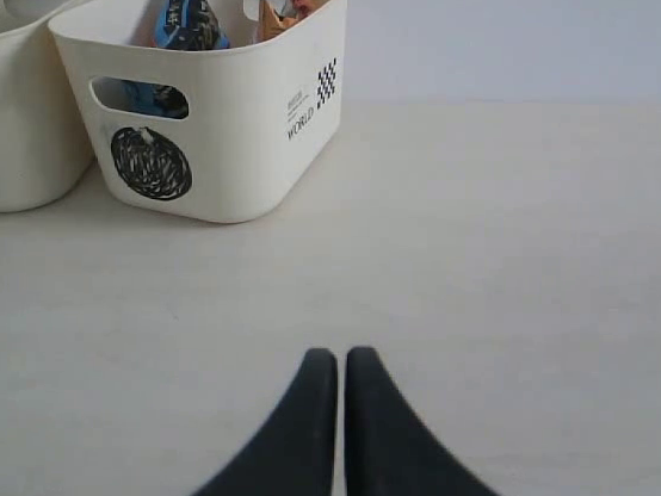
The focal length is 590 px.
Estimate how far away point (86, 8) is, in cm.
45.7
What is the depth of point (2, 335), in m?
0.37
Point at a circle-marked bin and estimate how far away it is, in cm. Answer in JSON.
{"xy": [224, 163], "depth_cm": 42.8}
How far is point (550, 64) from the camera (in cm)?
63.6
